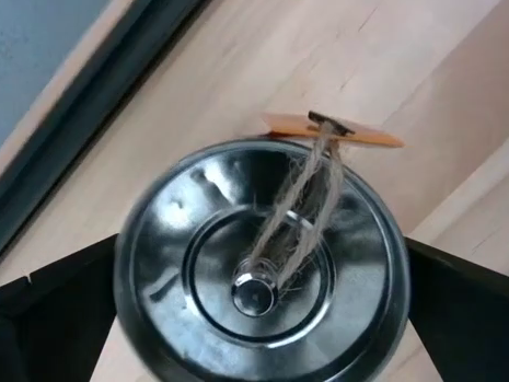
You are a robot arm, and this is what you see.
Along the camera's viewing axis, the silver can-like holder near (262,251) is 0.09 meters out.
